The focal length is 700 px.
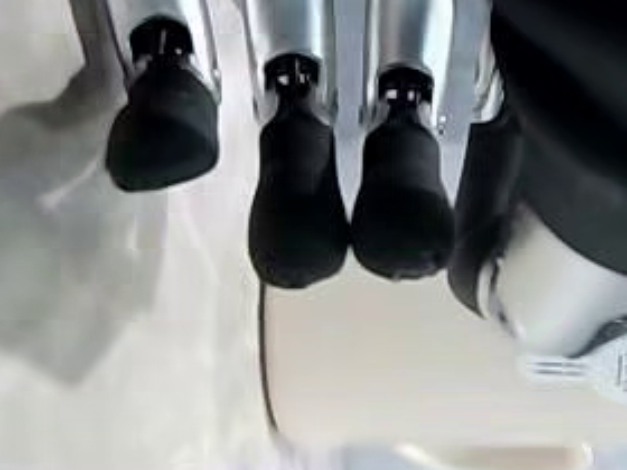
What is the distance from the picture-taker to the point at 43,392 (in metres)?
0.094

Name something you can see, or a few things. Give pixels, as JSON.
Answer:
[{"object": "cup", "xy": [437, 388]}]

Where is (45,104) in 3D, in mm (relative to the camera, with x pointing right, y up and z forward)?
(-35, 17, 95)

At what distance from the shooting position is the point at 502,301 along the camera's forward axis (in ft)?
0.378

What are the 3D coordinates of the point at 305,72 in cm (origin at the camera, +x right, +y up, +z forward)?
(-0.1, 3.5, 14.9)

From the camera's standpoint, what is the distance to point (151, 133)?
0.110 meters

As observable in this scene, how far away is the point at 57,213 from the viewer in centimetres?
9.8

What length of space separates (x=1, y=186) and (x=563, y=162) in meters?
0.063

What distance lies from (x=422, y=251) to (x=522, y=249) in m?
0.024

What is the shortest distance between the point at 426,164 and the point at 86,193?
0.062 m

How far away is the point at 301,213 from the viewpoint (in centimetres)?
12.6

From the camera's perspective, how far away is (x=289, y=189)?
13.0 centimetres

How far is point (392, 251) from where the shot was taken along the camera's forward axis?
0.120m

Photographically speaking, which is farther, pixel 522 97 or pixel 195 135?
pixel 195 135

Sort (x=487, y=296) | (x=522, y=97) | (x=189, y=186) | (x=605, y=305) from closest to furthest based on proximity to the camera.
(x=522, y=97)
(x=605, y=305)
(x=487, y=296)
(x=189, y=186)

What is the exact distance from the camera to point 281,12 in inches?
5.38

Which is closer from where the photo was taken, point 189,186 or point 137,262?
point 137,262

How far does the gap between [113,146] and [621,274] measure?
0.077m
